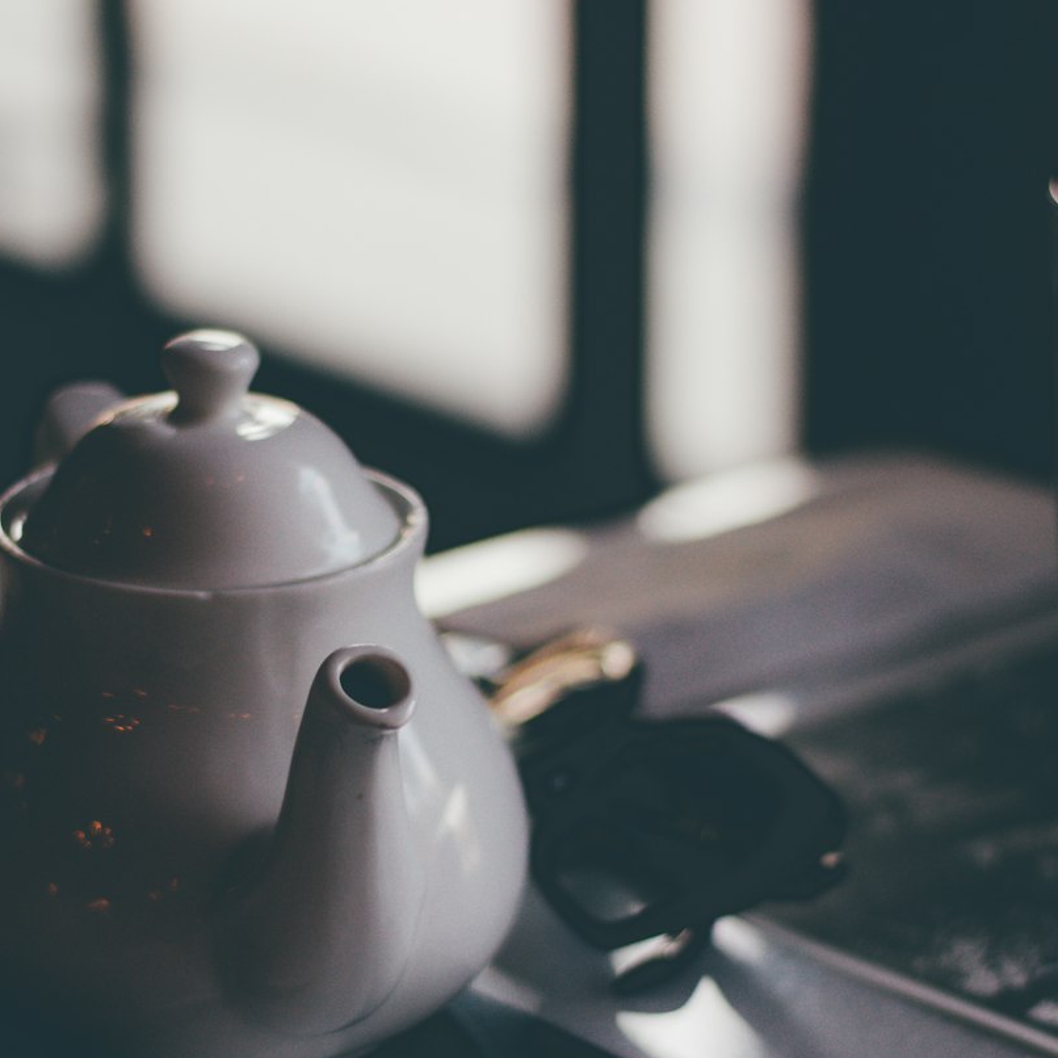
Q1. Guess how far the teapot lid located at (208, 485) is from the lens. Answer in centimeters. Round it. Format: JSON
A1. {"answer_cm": 66}

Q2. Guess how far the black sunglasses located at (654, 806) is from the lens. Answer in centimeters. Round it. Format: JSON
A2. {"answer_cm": 77}

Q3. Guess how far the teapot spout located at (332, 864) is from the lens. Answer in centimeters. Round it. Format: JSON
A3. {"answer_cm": 64}

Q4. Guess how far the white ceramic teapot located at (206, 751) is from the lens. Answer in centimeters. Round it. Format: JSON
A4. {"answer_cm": 66}

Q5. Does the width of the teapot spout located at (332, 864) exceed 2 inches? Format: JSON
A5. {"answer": false}

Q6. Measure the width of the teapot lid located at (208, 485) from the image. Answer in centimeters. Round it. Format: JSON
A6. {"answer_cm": 6}

